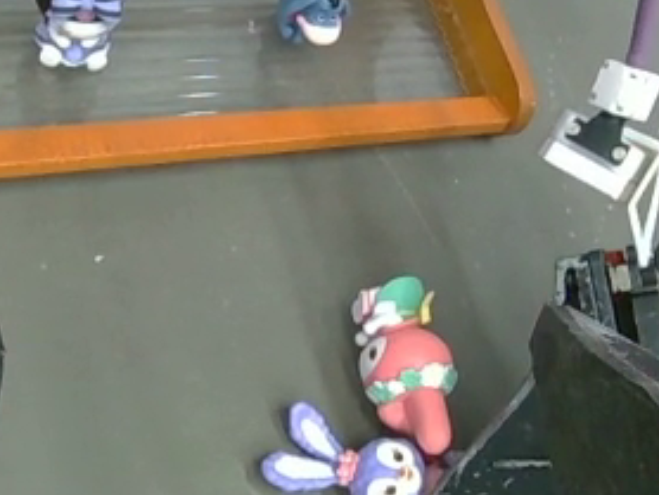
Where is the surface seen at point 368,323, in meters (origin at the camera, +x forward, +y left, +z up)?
(0.414, -0.017, -0.033)

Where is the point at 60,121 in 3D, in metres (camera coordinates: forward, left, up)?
(0.405, 0.121, 0.056)

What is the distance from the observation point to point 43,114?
1.324 feet

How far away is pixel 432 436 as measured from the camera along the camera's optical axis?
0.389 metres

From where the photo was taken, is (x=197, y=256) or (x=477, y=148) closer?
(x=197, y=256)

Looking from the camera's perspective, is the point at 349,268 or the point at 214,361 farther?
the point at 349,268

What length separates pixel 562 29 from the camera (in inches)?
23.15

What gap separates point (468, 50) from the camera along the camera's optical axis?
0.521 m

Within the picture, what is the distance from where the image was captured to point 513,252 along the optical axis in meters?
0.499

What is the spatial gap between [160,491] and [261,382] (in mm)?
66

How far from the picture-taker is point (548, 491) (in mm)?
367

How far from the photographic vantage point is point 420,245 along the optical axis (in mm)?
475

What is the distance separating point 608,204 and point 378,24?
167 mm

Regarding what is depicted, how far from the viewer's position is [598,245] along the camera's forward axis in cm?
52.7

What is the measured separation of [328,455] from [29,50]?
226 mm

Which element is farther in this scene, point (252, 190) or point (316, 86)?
point (316, 86)

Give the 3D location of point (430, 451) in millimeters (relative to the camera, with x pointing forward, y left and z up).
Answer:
(389, -41, -84)

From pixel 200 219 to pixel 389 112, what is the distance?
0.374 feet

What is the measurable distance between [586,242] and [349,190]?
0.477ft

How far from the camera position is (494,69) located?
1.659 ft

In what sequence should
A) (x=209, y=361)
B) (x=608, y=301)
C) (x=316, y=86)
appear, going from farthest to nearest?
(x=316, y=86) → (x=209, y=361) → (x=608, y=301)

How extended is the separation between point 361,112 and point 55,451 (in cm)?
21.8

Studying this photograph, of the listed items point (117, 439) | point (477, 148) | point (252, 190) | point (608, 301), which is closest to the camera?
point (608, 301)
